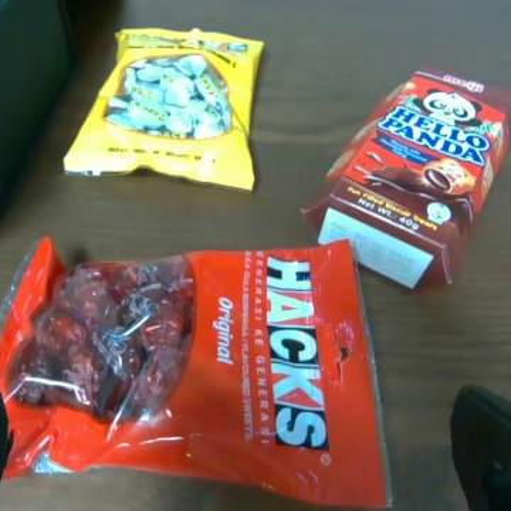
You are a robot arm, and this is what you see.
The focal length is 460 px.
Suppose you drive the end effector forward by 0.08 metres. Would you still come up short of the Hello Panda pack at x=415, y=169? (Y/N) Y
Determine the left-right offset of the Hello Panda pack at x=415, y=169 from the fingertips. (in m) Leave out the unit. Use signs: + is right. 0.10
